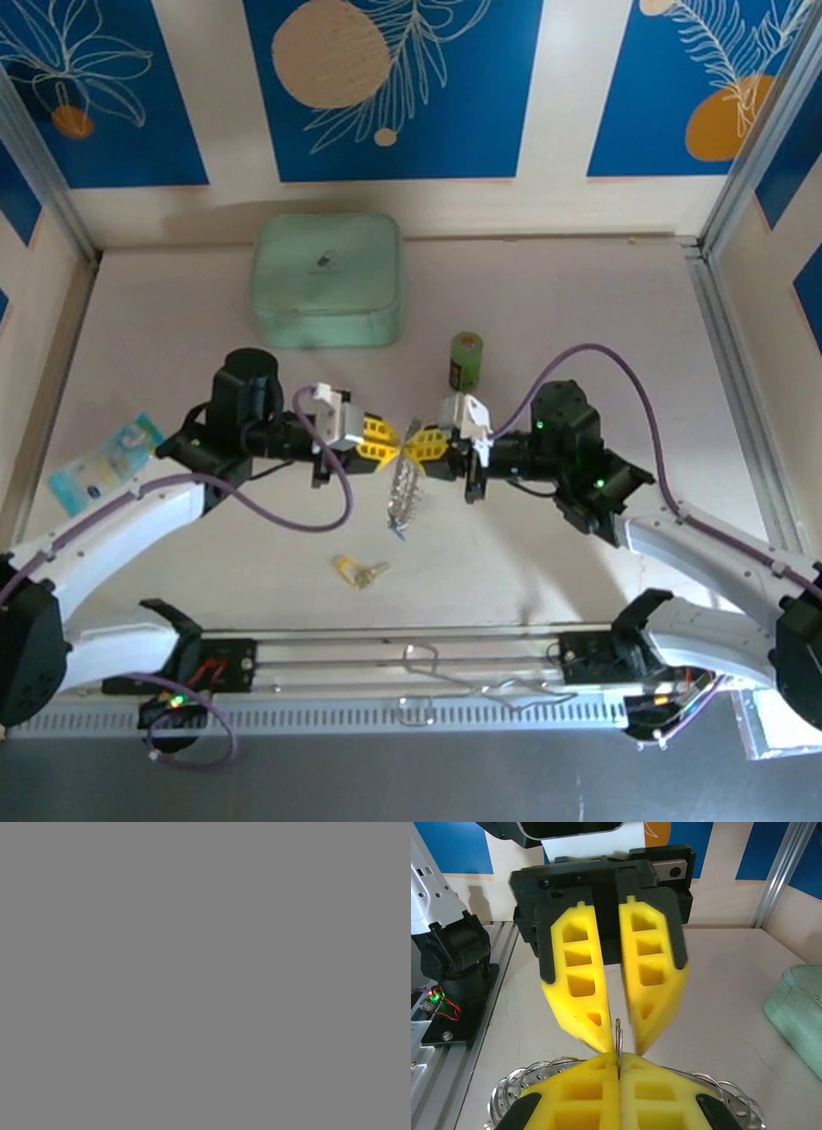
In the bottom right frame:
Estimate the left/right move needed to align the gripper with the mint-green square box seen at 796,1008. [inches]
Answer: 10.9 in right
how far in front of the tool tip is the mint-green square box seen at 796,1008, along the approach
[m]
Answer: 0.256 m
